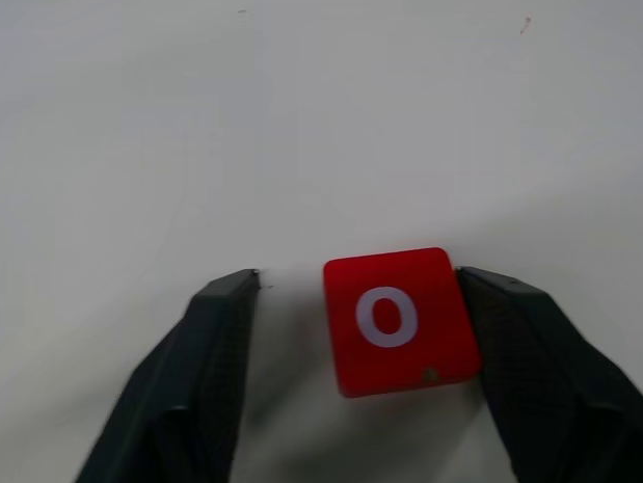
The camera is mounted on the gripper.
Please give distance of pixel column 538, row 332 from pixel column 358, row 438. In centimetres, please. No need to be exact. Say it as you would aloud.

Five centimetres.

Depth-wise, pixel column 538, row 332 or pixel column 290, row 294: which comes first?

Pixel column 538, row 332.

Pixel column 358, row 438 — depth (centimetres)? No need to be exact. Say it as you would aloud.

Nine centimetres.

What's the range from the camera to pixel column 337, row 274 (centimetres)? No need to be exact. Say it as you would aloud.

Ten centimetres.

